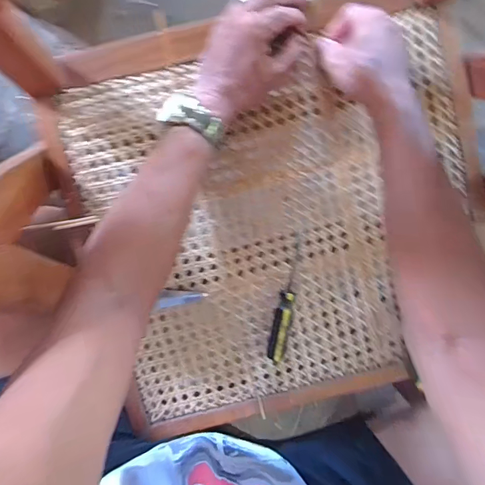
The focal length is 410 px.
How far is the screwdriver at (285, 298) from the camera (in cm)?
49.8
